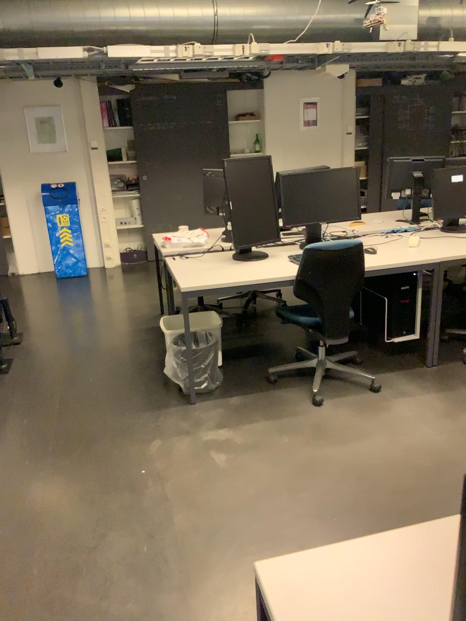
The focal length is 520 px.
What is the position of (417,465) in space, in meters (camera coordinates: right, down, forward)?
(0.86, 0.75, 2.40)

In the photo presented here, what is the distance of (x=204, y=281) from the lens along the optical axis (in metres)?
2.97

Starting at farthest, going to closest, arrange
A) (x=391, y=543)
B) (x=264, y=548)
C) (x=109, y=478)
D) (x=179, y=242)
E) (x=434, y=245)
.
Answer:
(x=179, y=242)
(x=434, y=245)
(x=109, y=478)
(x=264, y=548)
(x=391, y=543)

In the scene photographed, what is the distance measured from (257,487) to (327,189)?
2.08 meters

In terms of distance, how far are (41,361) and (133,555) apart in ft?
7.02

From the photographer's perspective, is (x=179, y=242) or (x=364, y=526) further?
(x=179, y=242)

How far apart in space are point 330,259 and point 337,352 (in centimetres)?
101

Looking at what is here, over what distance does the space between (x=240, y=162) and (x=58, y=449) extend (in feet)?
6.51

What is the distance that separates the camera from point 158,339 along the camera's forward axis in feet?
13.4

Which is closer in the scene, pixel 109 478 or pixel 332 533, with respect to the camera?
pixel 332 533

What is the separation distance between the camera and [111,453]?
262 cm

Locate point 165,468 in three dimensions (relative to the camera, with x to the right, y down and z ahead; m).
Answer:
(-0.32, 0.79, 2.48)

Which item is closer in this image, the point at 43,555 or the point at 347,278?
the point at 43,555

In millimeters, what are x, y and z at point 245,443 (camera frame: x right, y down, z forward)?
(67, 718, 2650)

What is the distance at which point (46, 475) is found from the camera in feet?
8.10

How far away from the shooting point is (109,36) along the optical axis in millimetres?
4422

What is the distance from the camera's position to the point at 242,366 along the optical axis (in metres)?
3.54

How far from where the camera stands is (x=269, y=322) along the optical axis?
14.1 ft

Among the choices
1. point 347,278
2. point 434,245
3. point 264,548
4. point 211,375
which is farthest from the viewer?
point 434,245

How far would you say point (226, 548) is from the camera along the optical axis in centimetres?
197

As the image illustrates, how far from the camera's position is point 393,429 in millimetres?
2703

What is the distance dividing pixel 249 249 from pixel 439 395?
58.7 inches

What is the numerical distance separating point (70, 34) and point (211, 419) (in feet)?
11.2
